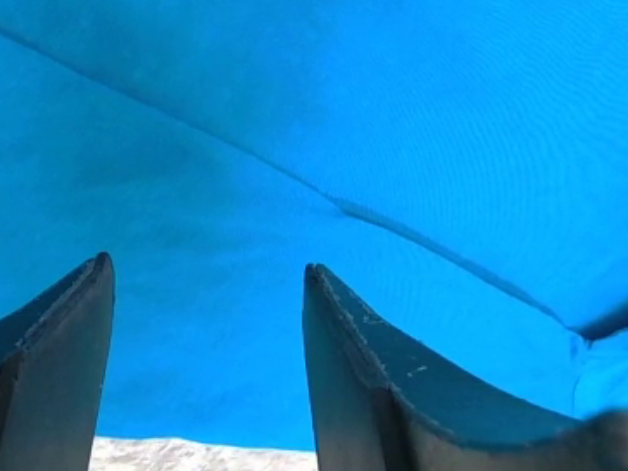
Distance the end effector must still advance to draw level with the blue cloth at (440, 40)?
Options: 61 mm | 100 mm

100 mm

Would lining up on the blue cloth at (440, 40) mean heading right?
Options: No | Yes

Yes

